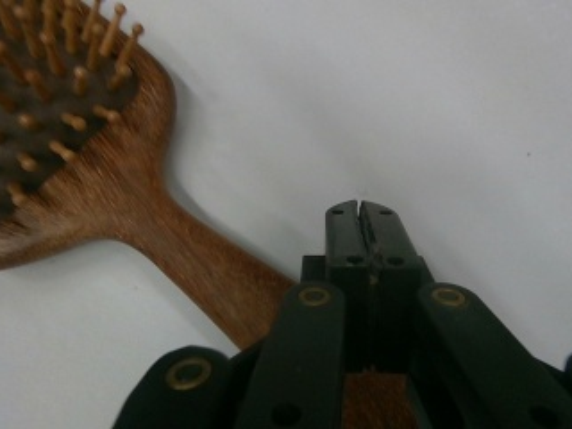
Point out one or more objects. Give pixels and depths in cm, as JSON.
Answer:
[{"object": "handle", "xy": [199, 260], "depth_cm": 11.0}]

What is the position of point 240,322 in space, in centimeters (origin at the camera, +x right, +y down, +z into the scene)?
(-1.2, 2.9, 10.6)

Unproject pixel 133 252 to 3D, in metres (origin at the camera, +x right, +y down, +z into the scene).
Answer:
(-0.047, 0.012, 0.124)

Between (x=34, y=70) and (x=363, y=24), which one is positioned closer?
(x=34, y=70)

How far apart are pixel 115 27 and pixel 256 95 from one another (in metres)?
0.047

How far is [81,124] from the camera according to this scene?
0.365 feet

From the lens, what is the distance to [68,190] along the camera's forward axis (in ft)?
0.365

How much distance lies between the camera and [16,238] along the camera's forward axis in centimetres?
10.9

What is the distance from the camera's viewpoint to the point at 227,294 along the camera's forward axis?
108mm

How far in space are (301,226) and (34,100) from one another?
3.23 inches

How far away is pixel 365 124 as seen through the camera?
0.139 m

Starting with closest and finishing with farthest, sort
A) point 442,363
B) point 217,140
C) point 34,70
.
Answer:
point 442,363 → point 34,70 → point 217,140

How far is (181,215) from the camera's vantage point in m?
0.113

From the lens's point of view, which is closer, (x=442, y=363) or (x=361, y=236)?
(x=442, y=363)

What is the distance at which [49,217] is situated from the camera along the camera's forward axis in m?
0.110

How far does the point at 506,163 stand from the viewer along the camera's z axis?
0.137 meters

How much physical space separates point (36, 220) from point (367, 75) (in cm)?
11.7

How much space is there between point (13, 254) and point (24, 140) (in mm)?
30
